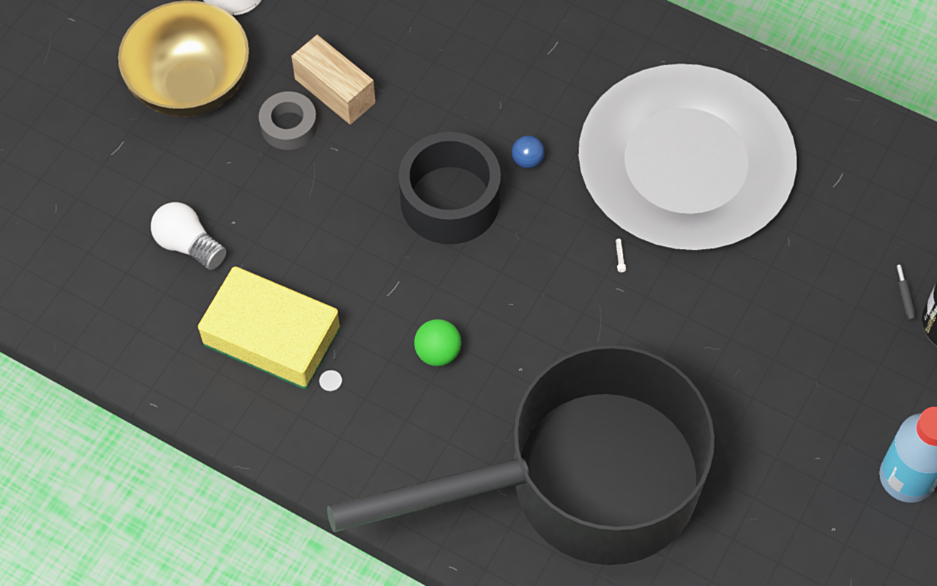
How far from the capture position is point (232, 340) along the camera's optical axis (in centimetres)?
167.1

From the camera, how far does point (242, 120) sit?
182.6 cm

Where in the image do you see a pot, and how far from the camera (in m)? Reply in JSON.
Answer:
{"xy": [587, 458], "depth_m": 1.654}

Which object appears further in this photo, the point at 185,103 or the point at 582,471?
the point at 185,103

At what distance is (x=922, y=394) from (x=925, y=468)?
0.440 feet

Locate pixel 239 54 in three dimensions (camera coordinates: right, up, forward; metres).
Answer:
(-0.227, 0.236, 1.829)

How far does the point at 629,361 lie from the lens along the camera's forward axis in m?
1.621

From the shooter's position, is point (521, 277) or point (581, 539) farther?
point (521, 277)

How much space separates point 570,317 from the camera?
172.4 cm

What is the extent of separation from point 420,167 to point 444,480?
368 millimetres

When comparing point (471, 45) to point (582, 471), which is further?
point (471, 45)

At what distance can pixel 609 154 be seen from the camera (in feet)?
5.887

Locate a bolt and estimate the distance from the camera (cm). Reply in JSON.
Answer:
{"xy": [620, 256], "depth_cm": 174.7}

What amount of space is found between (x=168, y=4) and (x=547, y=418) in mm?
565

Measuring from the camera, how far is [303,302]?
5.538ft

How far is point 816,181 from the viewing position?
1791 millimetres

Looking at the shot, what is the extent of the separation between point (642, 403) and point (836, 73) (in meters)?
1.062

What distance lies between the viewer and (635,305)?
5.674 feet

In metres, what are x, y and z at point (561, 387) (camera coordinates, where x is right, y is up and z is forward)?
(0.083, -0.084, 1.646)
